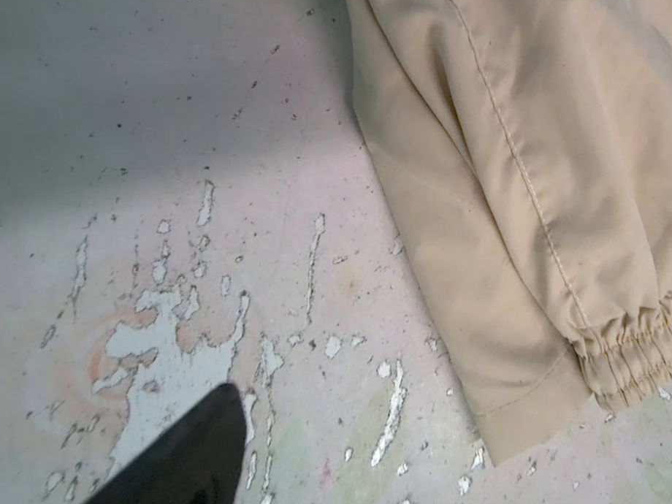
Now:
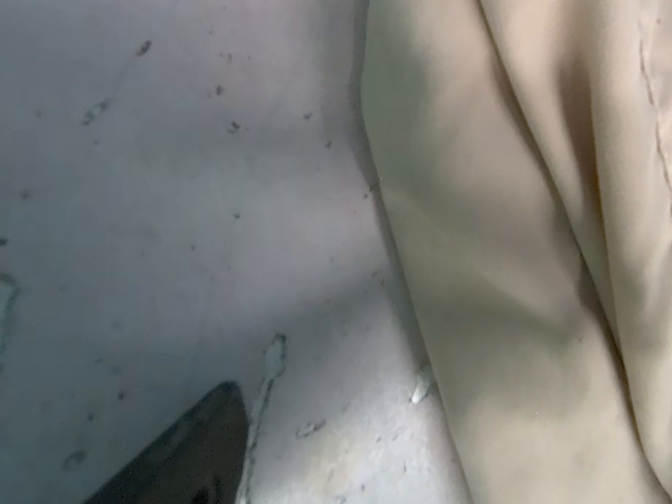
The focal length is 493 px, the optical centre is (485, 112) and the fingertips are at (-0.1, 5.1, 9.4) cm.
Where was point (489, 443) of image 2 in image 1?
[429, 269]
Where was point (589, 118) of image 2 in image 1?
[451, 98]
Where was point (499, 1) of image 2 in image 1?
[402, 45]
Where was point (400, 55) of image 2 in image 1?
[361, 76]
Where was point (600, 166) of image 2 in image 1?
[460, 120]
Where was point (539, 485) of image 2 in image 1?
[460, 293]
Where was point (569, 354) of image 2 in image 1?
[468, 220]
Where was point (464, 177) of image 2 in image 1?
[398, 132]
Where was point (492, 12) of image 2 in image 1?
[397, 52]
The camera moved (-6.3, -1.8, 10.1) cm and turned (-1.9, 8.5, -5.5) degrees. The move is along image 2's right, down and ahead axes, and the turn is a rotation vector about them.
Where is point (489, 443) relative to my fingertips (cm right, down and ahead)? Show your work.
Same point in image 1: (429, 269)
Lens distortion: small
Without the rotation = (429, 269) rotated by (1.9, -8.5, 5.5) degrees = (340, 246)
Shift in y = 246 - 443 = -197 px
Pixels from centre = 246 - 112 = 134 px
Depth = (focal length × move down - pixels from centre × move ahead) / shift = (493 × (-1.8) - 134 × 10.1) / (-197) = (-887.4 - 1353.4) / (-197) = -2240.8 / (-197) = 11.4 cm
Right of the camera ≈ 0.1 cm
Down from the camera ≈ 7.1 cm
From the fingertips = (right, down, depth) - fingertips = (0.1, 7.1, 11.4) - (-0.1, 5.1, 9.4) = (0.2, 2.0, 2.0) cm
Would closing now pinch that exact spot? no
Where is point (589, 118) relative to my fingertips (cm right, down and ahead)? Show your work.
Same point in image 1: (451, 98)
Lens distortion: small
Without the rotation = (451, 98) rotated by (1.9, -8.5, 5.5) degrees = (379, 74)
Shift in x = 379 - 589 = -210 px
Pixels from centre = 379 - 485 = -106 px
Depth = (focal length × move right - pixels from centre × move ahead) / shift = (493 × (-6.3) - (-106) × 10.1) / (-210) = (-3105.9 - (-1070.6)) / (-210) = -2035.3 / (-210) = 9.7 cm
Right of the camera = (x - centre x) × depth / focal length = (589 - 485) × 9.7 / 493 = 2.0 cm
Down from the camera = (y - centre y) × depth / focal length = (118 - 112) × 9.7 / 493 = 0.1 cm
From the fingertips = (right, down, depth) - fingertips = (2.0, 0.1, 9.7) - (-0.1, 5.1, 9.4) = (2.1, -5.0, 0.3) cm
Would closing now pinch that exact spot? no
